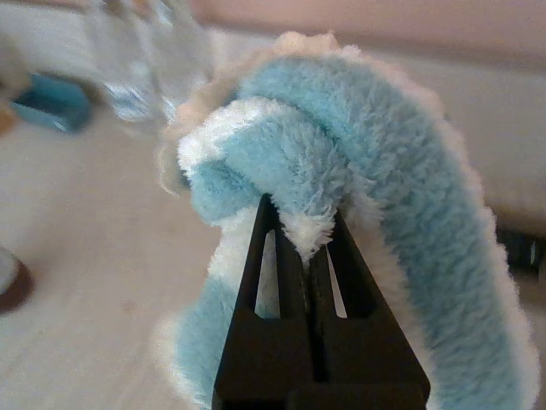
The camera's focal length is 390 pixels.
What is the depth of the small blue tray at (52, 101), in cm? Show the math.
True span ≈ 7.4 cm
Edges: (46, 126), (59, 79)
Span in pixels = sqrt((59 - 46)^2 + (126 - 79)^2) = 49 px
Distance from the camera = focal length * true span / span in pixels = 390 * 7.4 / 49 = 58.9 cm
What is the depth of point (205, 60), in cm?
45.2
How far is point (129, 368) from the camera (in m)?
0.358
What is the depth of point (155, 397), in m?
0.343
